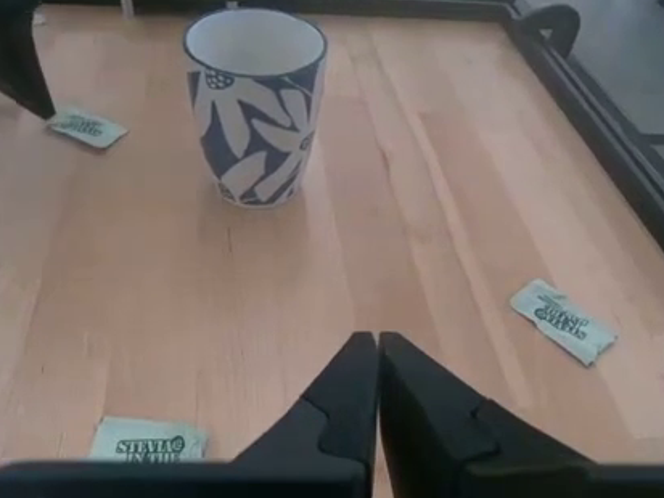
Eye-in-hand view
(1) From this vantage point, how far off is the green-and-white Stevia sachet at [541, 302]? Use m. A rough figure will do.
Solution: 0.34 m.
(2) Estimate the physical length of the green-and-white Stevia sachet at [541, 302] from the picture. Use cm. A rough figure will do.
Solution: 6 cm.
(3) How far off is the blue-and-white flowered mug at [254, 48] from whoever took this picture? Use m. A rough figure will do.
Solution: 0.34 m.
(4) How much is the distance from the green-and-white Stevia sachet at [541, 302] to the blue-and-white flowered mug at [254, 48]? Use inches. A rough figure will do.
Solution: 10 in.
